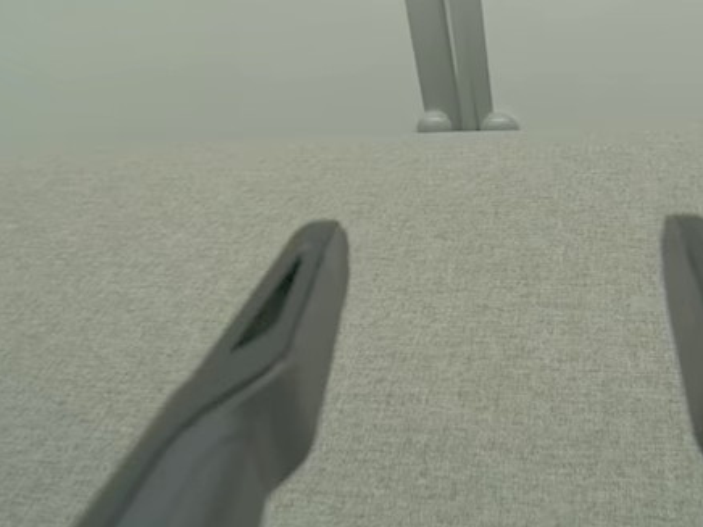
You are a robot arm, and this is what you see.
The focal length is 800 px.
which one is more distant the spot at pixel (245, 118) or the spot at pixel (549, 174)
That's the spot at pixel (245, 118).
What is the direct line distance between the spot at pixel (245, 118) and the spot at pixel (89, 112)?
The distance is about 19.1cm.
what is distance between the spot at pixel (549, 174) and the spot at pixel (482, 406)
The distance is about 17.9cm.
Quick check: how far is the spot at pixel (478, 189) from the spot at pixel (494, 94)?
That's roughly 38.4cm.
